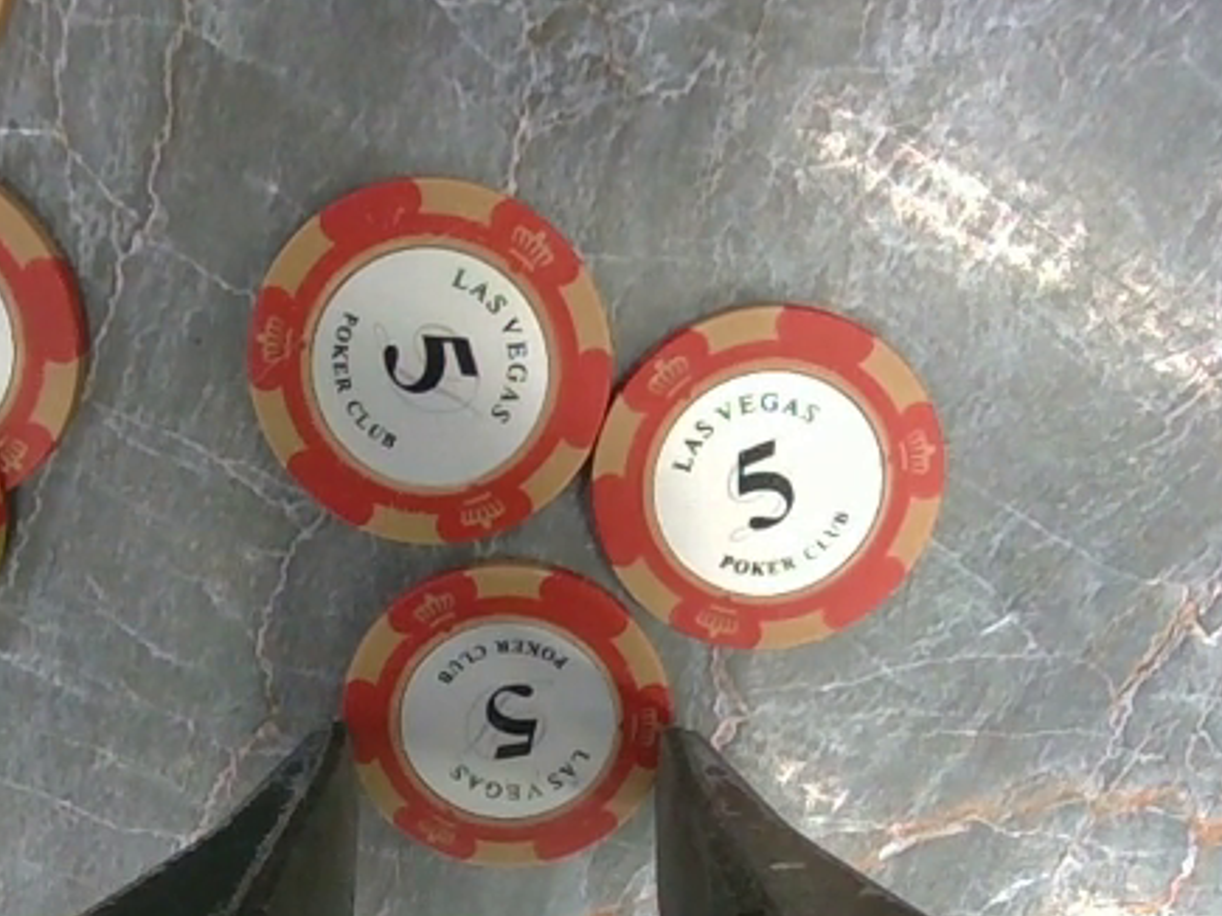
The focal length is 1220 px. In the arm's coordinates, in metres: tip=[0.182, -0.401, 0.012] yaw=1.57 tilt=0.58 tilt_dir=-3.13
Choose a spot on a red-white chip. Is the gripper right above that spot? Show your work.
Red-white chip: pixel (509, 689)
Going straight down, the gripper lands at: (508, 753)
Error right in the picture ≈ 0.001 m
Error up in the picture ≈ 0.009 m
Picture right, in the arm's axes = (cos(yaw), sin(yaw)) = (cos(1.57), sin(1.57)) = (0.001, 1.000)
Picture up, in the arm's axes = (-sin(yaw), cos(yaw)) = (-1.000, 0.001)
Move = error right * picture right + error up * picture up = 0.001 * (0.001, 1.000) + 0.009 * (-1.000, 0.001) = (-0.009, 0.001) m
New position = tip + move = (0.182, -0.401) + (-0.009, 0.001) = (0.173, -0.400) m
Distance to move = sqrt((-0.009)^2 + 0.001^2) = 0.009 m
Lined up (within 0.02 m)? 0.009 < 0.02, so yes
